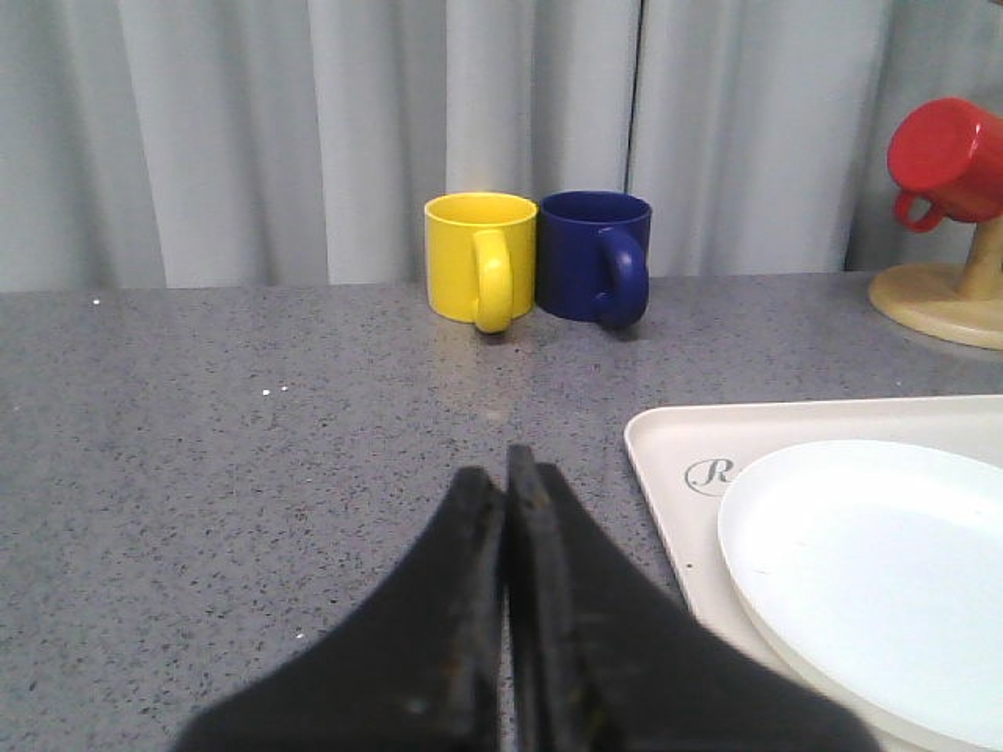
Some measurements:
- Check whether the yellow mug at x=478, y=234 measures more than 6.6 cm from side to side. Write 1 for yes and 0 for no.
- 1
